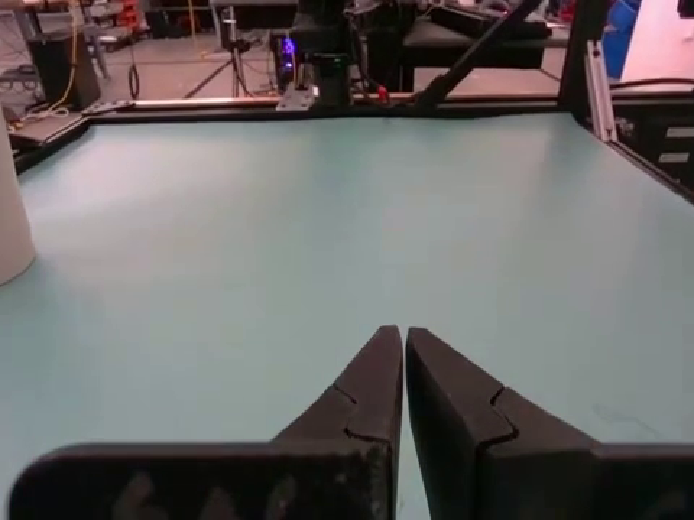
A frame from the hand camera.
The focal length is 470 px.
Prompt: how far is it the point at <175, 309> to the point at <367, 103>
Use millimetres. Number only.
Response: 507

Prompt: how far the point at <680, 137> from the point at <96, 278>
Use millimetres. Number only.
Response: 804

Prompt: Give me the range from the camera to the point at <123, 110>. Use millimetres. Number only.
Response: 752

